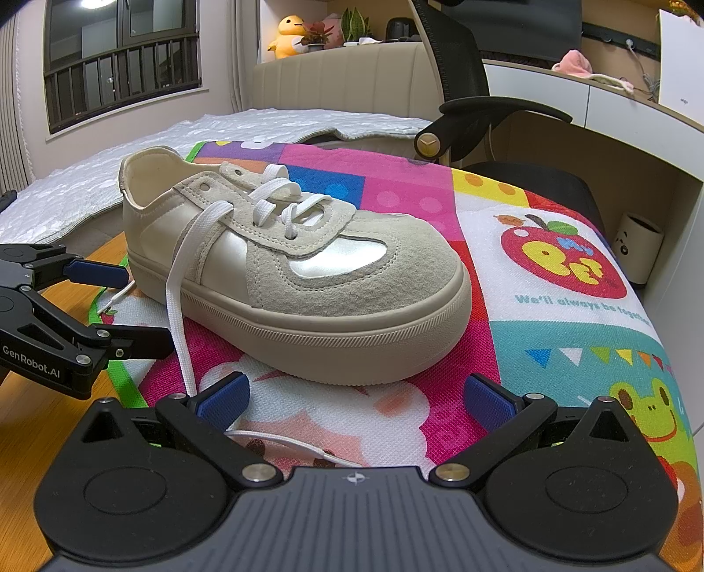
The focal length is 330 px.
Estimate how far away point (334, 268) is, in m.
0.138
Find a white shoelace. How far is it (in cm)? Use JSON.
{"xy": [272, 183], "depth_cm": 16.7}
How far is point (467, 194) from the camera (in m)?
0.327
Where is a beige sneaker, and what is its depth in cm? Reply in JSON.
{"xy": [328, 291], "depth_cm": 13.4}
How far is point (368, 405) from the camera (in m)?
0.151
